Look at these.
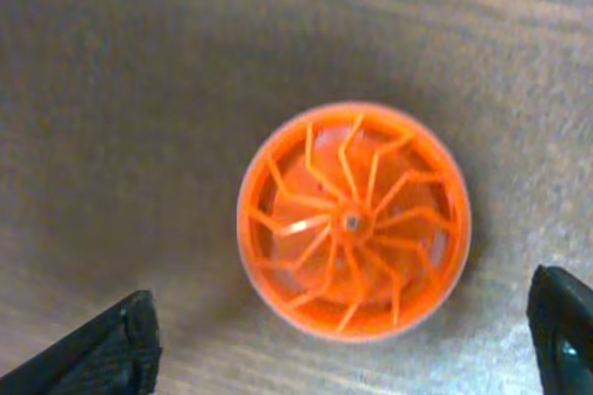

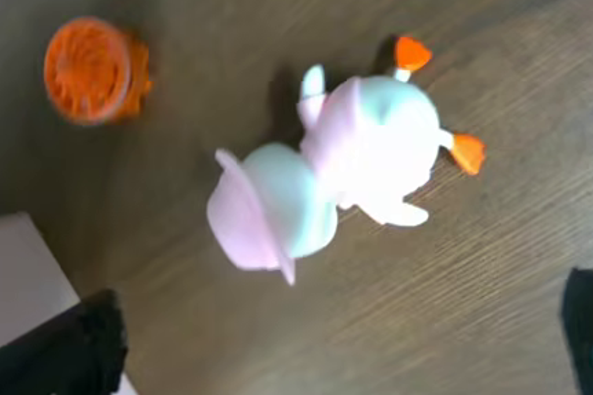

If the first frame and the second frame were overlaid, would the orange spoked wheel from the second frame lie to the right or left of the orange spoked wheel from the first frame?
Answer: left
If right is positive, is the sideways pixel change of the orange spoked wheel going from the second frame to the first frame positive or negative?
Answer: positive
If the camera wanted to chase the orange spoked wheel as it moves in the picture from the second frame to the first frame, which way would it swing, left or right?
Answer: right
